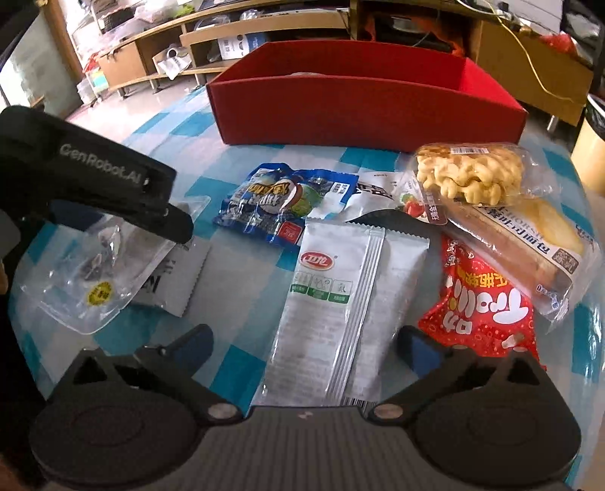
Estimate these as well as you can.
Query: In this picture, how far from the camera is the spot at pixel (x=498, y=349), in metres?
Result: 0.119
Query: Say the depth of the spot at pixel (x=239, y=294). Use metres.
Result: 0.178
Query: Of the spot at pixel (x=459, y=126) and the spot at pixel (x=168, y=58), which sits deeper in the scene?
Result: spot at pixel (x=168, y=58)
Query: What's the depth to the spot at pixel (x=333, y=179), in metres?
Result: 0.189
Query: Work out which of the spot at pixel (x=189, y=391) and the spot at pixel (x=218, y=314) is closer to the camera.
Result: spot at pixel (x=189, y=391)
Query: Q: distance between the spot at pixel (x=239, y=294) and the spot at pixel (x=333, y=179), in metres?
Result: 0.100
